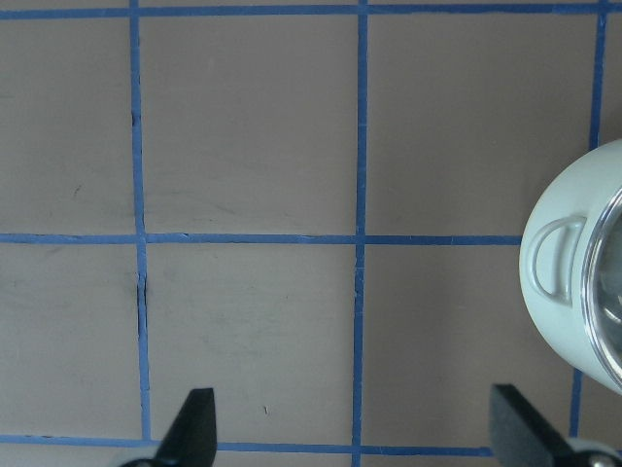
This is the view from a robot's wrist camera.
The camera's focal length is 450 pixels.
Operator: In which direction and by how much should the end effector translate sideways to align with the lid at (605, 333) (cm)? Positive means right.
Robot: 21.6
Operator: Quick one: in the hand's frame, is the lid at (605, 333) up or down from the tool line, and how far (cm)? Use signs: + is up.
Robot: -3.9
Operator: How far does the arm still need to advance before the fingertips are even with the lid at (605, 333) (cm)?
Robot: 18.6
